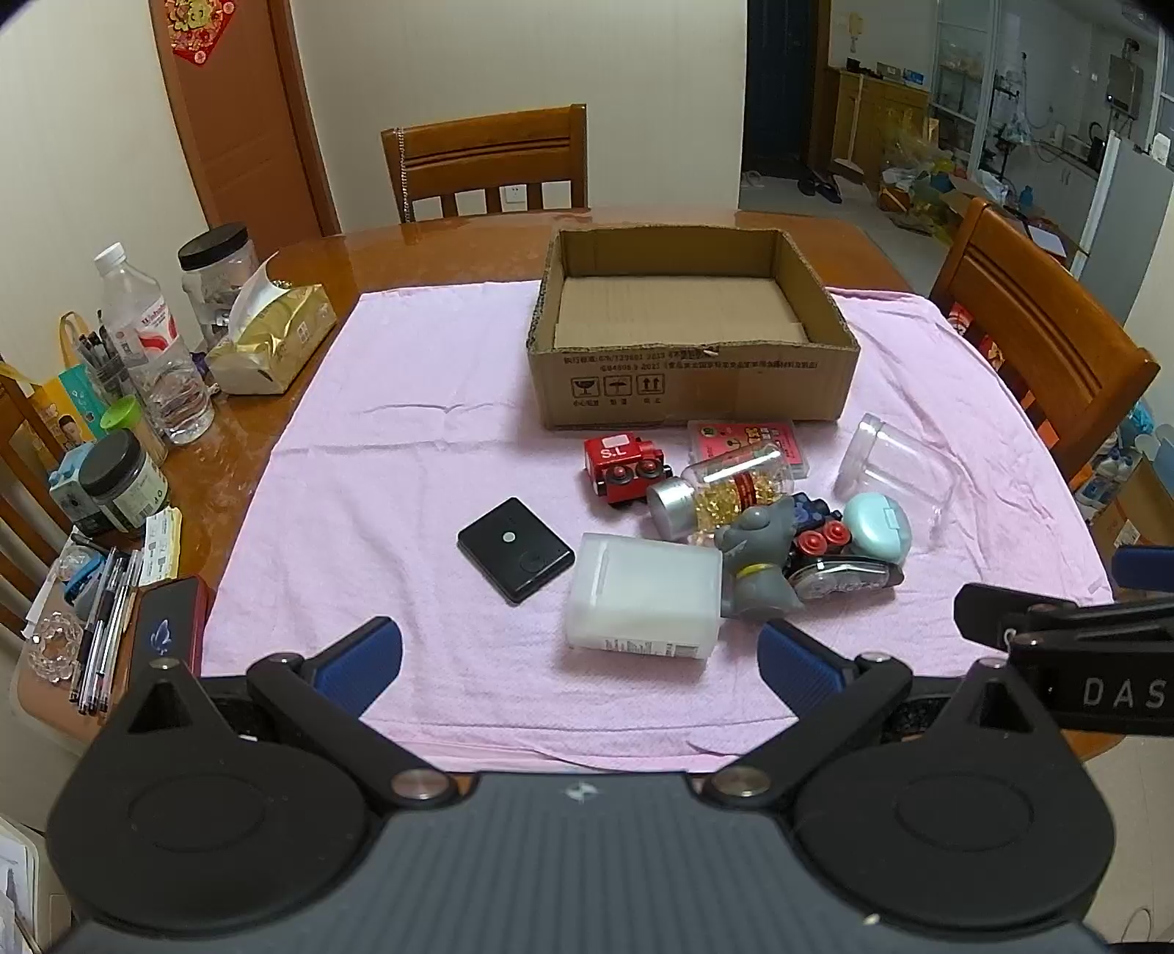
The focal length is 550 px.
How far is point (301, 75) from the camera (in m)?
1.50
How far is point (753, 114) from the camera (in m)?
2.99
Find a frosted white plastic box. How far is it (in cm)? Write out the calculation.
Position in the image: (650, 597)
Edge pixels: (571, 588), (720, 605)
Size in the image = sqrt((720 - 571)**2 + (605 - 588)**2) = 150 px
True size ~ 8.1 cm
Distance from the camera = focal length * true size / size in the image = 550 * 8.1 / 150 = 29.7 cm
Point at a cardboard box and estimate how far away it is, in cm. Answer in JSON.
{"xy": [654, 323], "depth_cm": 50.4}
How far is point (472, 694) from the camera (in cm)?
29.5
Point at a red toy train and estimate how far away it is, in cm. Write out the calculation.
Position in the image: (625, 465)
Edge pixels: (589, 476), (663, 455)
Size in the image = sqrt((663 - 589)**2 + (476 - 455)**2) = 77 px
True size ~ 5.4 cm
Distance from the camera = focal length * true size / size in the image = 550 * 5.4 / 77 = 38.6 cm
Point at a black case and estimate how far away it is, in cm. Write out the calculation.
Position in the image: (519, 564)
Edge pixels: (485, 575), (543, 523)
Size in the image = sqrt((543 - 485)**2 + (575 - 523)**2) = 78 px
True size ~ 5.2 cm
Distance from the camera = focal length * true size / size in the image = 550 * 5.2 / 78 = 36.7 cm
